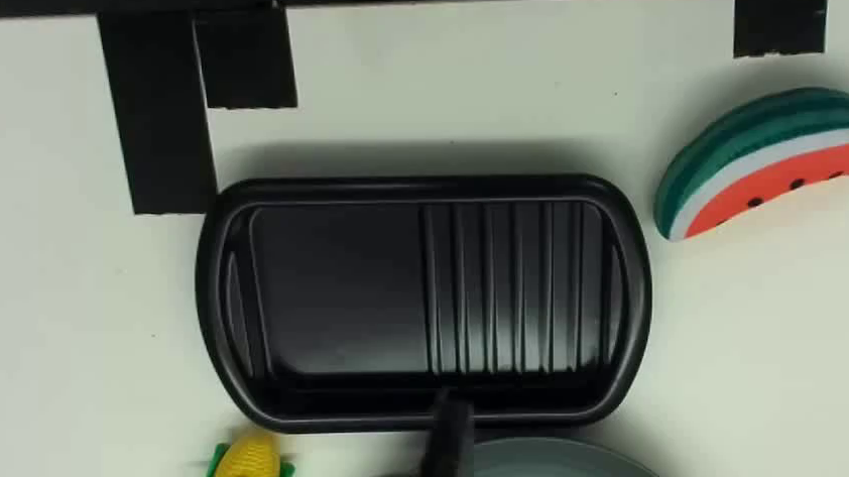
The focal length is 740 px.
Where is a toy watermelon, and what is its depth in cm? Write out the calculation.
Location: (807, 136)
Edges: (750, 103), (782, 192)
Span in pixels = √((782 - 750)² + (192 - 103)²) = 95 px
Physical span ≈ 5.0 cm
Depth = focal length × physical span / span in pixels = 740 × 5.0 / 95 = 38.9 cm
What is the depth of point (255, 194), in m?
0.404
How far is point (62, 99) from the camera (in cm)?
40.2
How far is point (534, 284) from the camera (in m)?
0.443
